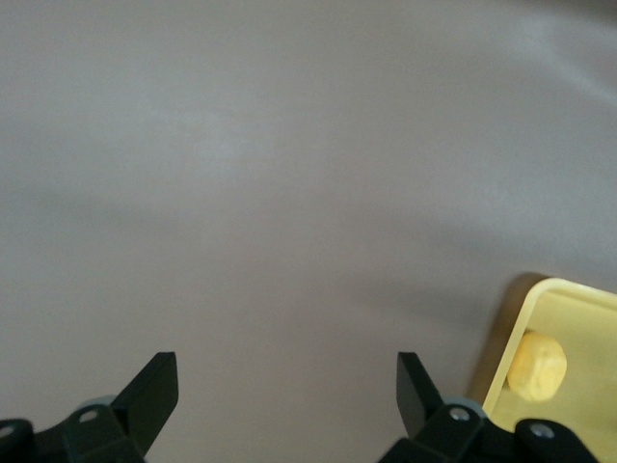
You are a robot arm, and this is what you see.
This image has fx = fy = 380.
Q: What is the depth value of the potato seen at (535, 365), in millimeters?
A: 478
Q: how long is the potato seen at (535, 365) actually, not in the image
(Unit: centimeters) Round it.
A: 9
